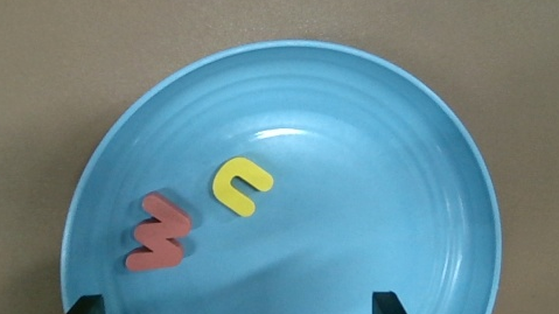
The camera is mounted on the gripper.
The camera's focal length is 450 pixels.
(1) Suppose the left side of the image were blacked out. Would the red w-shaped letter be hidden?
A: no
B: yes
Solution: B: yes
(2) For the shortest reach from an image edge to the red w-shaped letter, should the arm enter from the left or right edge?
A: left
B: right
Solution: A: left
